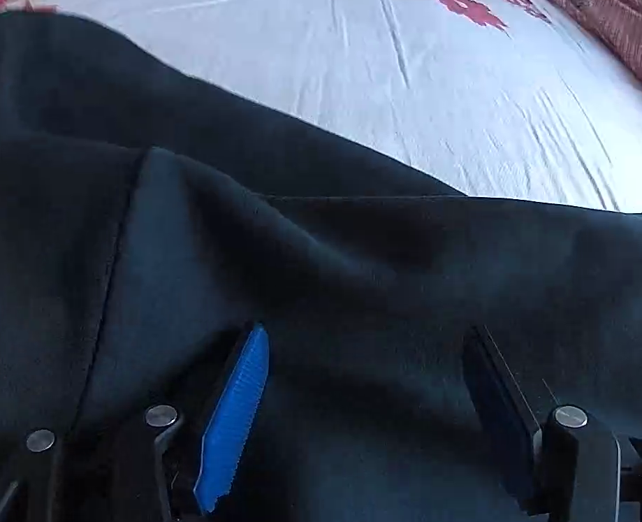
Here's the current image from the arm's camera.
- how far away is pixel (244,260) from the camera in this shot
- The depth is 5.1 inches.
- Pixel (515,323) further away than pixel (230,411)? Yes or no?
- yes
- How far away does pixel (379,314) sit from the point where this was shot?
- About 5.1 inches from the camera.
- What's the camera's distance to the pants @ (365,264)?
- It's roughly 5.4 inches from the lens.
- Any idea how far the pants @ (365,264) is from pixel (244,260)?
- I'd say 1.5 inches.
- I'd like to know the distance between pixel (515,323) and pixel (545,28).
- Just about 23.3 inches.
